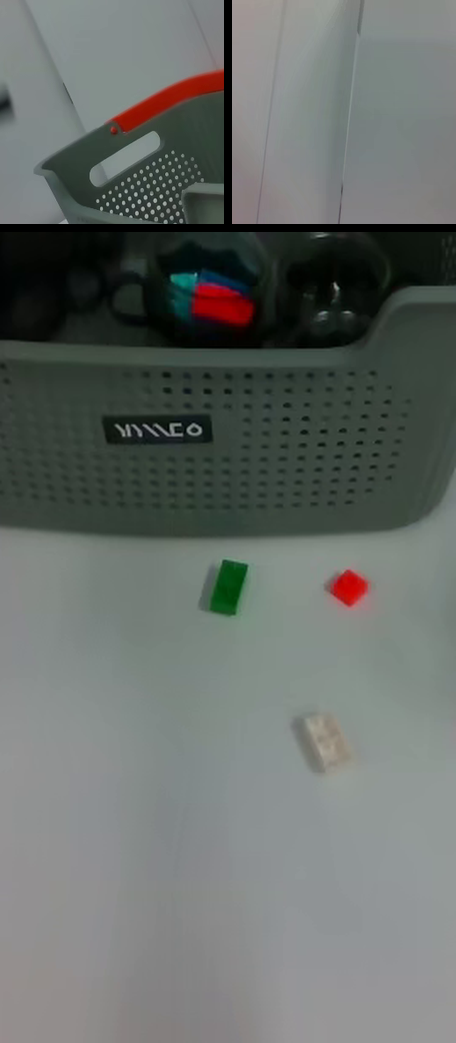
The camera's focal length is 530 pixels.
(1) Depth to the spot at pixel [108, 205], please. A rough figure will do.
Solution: About 64 cm.
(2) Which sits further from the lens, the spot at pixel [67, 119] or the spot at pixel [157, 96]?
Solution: The spot at pixel [67, 119], by depth.
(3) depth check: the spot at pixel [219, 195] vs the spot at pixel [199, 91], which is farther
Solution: The spot at pixel [199, 91] sits farther back.
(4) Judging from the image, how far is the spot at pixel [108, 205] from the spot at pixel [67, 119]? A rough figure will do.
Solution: That's roughly 40 cm.
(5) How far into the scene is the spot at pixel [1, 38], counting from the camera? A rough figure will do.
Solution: That's 97 cm.
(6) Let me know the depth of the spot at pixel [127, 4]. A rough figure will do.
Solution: I'd say 79 cm.
